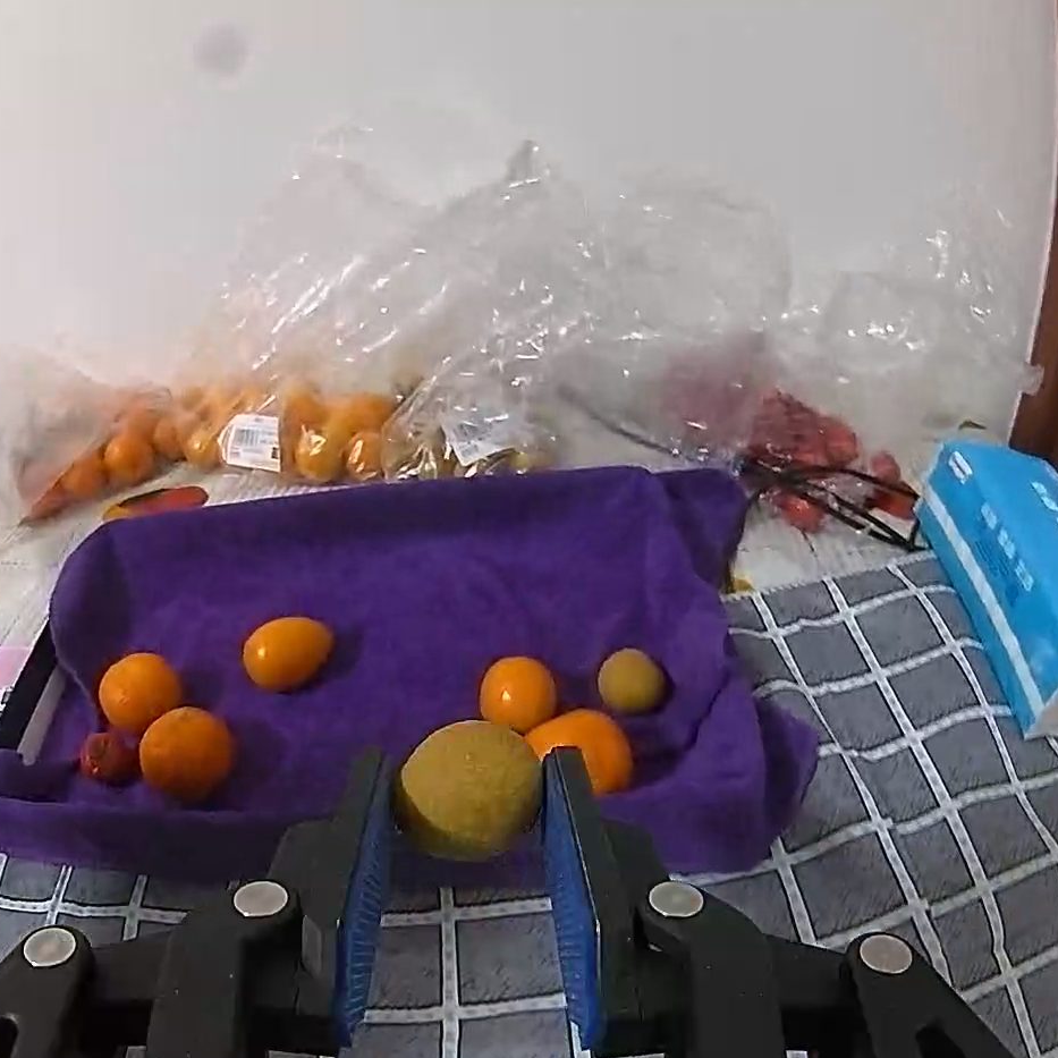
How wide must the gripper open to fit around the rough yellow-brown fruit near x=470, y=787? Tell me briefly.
2.3 cm, roughly.
